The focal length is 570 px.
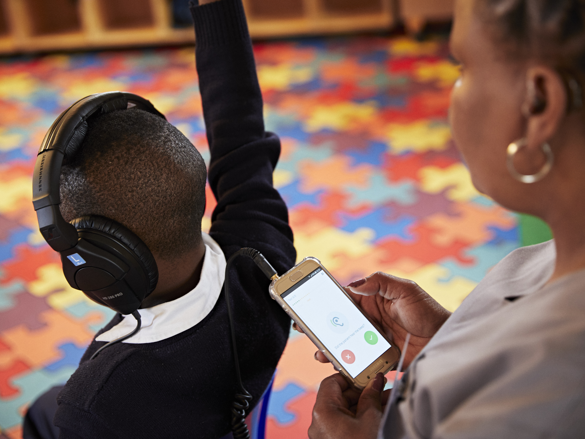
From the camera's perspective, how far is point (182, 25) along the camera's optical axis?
4900mm

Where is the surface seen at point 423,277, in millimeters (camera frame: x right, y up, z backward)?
(478, -209, -2081)

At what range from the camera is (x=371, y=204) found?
101 inches

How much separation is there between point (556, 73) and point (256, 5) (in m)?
4.89

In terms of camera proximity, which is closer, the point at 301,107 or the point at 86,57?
the point at 301,107

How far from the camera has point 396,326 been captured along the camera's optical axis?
0.98 meters

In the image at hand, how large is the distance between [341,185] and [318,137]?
559mm

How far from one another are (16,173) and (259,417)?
2663 millimetres

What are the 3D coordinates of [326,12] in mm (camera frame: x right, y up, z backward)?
(275, 1698, -4695)

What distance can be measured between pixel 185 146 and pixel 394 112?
265 centimetres

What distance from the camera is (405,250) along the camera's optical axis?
225cm

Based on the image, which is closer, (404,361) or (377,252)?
(404,361)

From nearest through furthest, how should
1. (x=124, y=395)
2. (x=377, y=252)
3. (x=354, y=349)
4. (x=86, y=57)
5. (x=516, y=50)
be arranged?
1. (x=516, y=50)
2. (x=124, y=395)
3. (x=354, y=349)
4. (x=377, y=252)
5. (x=86, y=57)

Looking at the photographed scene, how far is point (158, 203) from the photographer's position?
831 millimetres

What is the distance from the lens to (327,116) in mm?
3435

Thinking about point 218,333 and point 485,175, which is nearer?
point 485,175

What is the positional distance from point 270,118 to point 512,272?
2875 millimetres

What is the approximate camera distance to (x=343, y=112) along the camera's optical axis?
3464 millimetres

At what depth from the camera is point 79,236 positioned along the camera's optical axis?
30.3 inches

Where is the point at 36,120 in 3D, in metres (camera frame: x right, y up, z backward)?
(-1.70, 0.66, -3.80)

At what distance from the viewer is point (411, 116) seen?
3.28 metres

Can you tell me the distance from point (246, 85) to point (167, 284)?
410mm

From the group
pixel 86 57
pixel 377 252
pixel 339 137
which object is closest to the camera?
pixel 377 252
